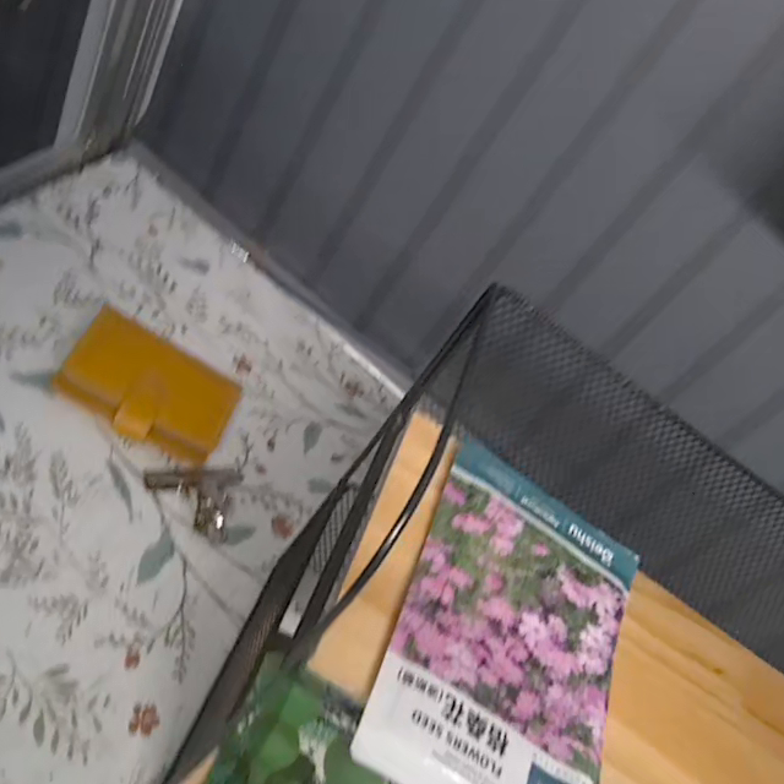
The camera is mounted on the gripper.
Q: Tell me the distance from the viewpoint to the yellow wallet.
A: Somewhere near 535 millimetres.
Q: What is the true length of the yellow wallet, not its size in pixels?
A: 105 millimetres end to end.
